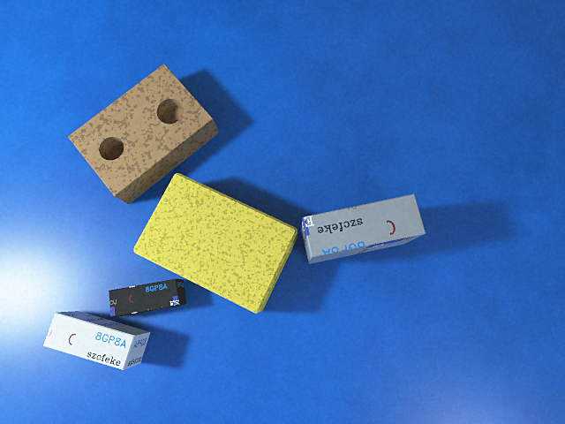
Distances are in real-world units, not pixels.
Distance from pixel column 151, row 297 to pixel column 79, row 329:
0.055 meters
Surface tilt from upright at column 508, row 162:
90 degrees
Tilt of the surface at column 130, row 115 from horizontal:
0 degrees
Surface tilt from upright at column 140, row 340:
0 degrees
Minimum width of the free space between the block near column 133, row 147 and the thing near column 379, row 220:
0.116 meters
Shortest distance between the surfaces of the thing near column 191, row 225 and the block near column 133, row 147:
0.021 meters
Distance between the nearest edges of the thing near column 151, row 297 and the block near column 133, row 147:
0.073 meters
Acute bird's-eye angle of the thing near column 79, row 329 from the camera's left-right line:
15 degrees
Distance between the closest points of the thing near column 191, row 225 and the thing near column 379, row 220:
0.005 meters
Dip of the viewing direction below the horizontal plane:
78 degrees
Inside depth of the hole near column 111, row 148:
0.017 meters
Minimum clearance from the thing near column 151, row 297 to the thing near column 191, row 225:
0.004 meters
